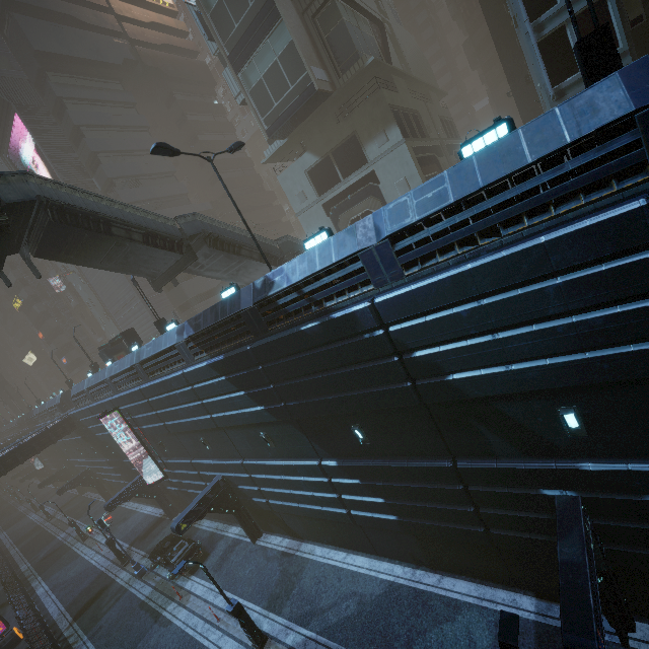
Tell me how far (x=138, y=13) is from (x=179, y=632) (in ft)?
219

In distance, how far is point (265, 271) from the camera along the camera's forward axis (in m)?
23.8

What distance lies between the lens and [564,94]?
50.9 ft

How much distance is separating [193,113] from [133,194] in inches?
785

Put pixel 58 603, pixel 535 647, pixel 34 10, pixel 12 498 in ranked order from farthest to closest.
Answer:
pixel 12 498 → pixel 34 10 → pixel 58 603 → pixel 535 647

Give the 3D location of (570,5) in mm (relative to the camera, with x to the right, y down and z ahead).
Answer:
(5376, -6972, 7094)

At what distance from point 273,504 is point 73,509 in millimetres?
42254

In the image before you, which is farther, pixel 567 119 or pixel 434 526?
pixel 434 526

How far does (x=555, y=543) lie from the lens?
32.1 feet

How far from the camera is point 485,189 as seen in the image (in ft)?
23.6

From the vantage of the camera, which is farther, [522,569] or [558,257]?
[522,569]

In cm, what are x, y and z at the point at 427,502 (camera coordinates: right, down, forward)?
(380, 657, 1198)

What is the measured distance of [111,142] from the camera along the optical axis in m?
37.0

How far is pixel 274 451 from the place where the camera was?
1612 cm

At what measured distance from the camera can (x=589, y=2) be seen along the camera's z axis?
694cm

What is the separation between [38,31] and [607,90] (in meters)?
51.1

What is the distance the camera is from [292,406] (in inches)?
527

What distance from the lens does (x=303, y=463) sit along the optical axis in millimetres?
14906

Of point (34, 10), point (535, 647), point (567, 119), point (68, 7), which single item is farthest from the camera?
point (68, 7)

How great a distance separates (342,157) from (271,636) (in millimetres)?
31375

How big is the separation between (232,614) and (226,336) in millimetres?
11807

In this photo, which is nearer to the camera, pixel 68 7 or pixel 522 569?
pixel 522 569

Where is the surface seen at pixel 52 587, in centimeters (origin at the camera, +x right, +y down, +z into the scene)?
(-2336, 2258, 2784)
